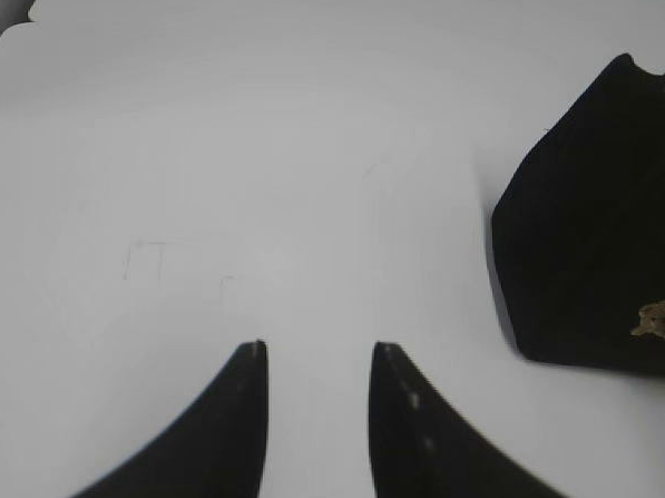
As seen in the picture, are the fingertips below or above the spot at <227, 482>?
above
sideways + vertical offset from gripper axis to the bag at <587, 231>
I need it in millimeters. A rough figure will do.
175 millimetres to the right / 49 millimetres down
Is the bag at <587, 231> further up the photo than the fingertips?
yes
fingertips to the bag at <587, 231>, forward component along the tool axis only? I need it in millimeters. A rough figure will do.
235 millimetres
